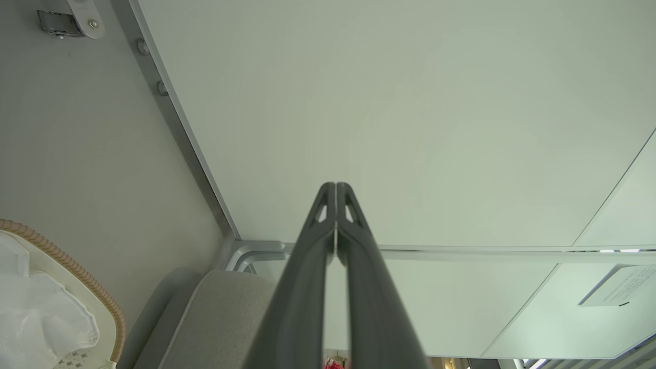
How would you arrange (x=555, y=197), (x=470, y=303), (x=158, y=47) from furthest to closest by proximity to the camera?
1. (x=470, y=303)
2. (x=555, y=197)
3. (x=158, y=47)

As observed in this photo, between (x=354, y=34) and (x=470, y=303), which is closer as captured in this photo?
(x=354, y=34)

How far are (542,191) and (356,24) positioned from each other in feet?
1.995

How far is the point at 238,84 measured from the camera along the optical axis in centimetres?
55.2

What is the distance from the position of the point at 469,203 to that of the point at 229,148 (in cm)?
66.2

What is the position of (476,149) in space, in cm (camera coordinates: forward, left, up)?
(57.7, -34.4, 6.4)

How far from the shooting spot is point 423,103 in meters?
0.532

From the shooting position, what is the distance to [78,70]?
433 millimetres

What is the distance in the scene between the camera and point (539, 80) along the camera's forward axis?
18.56 inches

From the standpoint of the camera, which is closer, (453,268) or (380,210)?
(380,210)

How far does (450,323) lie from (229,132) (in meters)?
1.147

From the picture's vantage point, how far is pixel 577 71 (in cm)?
45.1

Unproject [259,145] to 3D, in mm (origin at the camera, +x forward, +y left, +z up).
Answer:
(644, 177, 80)

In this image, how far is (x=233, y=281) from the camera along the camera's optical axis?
0.661m

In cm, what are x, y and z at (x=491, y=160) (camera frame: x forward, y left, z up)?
(58.9, -38.8, 4.0)

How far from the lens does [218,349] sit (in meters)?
0.511

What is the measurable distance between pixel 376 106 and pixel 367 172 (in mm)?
181

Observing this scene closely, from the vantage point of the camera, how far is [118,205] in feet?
1.691

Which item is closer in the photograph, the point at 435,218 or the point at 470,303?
the point at 435,218

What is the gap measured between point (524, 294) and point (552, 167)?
1.854 feet

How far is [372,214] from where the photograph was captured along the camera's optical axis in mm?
746

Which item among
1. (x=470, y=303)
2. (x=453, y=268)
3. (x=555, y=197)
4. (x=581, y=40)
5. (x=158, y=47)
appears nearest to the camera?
(x=581, y=40)

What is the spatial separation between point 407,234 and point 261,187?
18.65 inches
